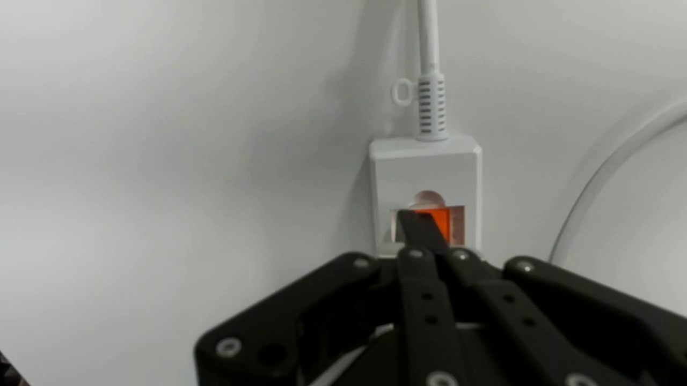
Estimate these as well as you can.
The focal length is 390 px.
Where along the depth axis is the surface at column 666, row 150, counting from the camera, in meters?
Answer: I'd estimate 0.198 meters.
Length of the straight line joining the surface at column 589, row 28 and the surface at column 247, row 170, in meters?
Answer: Just about 0.186 meters.
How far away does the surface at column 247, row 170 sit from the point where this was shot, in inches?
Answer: Estimated at 8.8 inches.
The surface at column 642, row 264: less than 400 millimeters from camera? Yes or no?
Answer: yes
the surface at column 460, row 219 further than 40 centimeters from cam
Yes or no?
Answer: no
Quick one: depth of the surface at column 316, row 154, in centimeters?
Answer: 21.6 centimeters from the camera.
